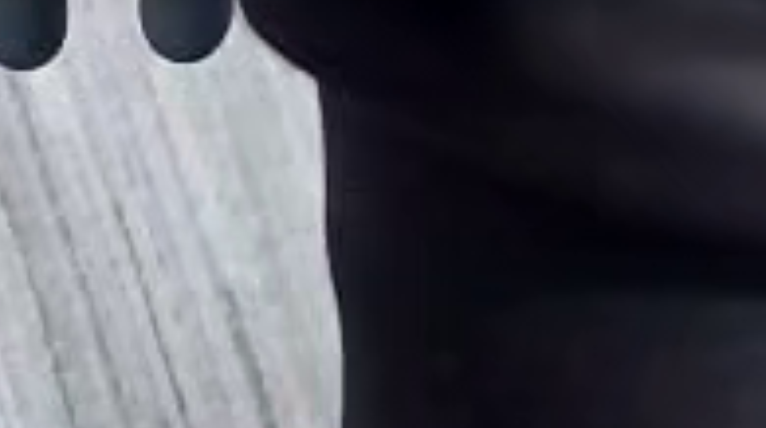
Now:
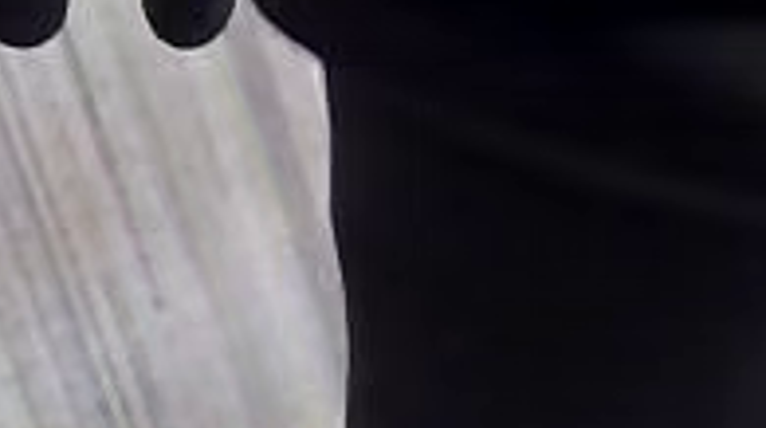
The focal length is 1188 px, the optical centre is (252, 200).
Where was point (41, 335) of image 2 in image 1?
out of view
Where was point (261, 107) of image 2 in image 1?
out of view
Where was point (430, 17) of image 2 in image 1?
on the gripper
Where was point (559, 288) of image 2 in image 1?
on the gripper
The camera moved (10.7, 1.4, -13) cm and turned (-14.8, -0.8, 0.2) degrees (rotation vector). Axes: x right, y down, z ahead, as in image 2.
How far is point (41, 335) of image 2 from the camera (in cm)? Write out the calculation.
In image 1: out of view, so can't triangulate
Depth by eye ~ 62.9 cm
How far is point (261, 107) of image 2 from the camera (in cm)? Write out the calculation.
In image 1: out of view, so can't triangulate
Depth by eye ~ 73.0 cm
